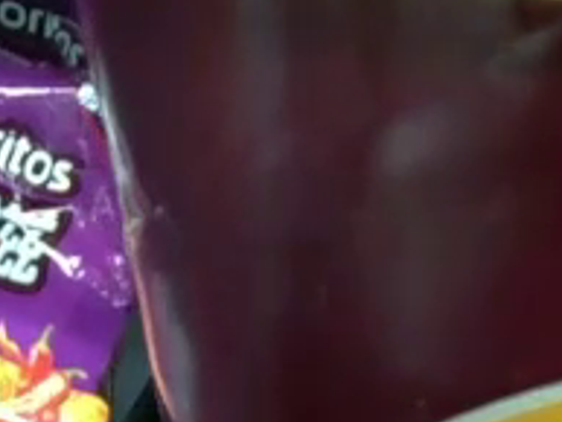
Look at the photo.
distance from camera to point (x=1, y=106)?
[A] 33 cm
[B] 54 cm
[A] 33 cm
what is distance of point (x=219, y=385) to the camera
[A] 6 cm
[B] 3 cm
[A] 6 cm
I need to know which is nearer the camera, point (x=365, y=7) or point (x=65, y=371).
[A] point (x=365, y=7)
[B] point (x=65, y=371)
[A] point (x=365, y=7)
Determine whether point (x=39, y=324) is located at a distance greater than 20 cm from the camera.
[A] No
[B] Yes
[B] Yes
Let me check the distance from point (x=65, y=371) to point (x=365, y=7).
[A] 66 cm
[B] 44 cm
[C] 30 cm
[C] 30 cm
